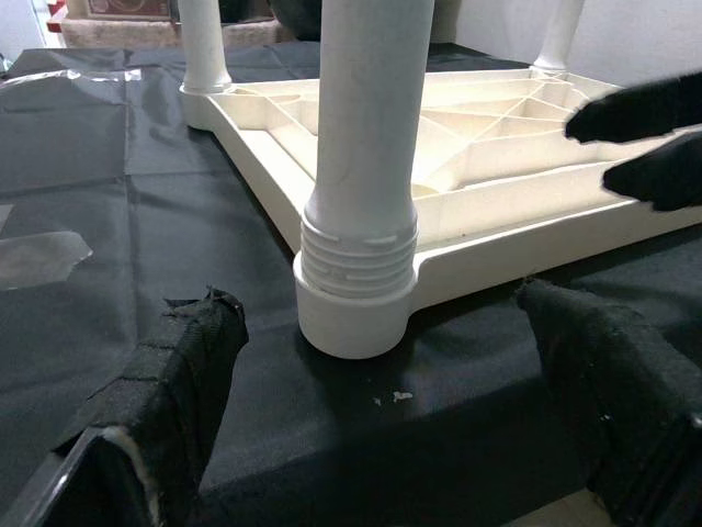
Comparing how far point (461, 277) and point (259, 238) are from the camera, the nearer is point (461, 277).
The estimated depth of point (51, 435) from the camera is 165 millimetres.
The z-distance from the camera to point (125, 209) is 311 millimetres.
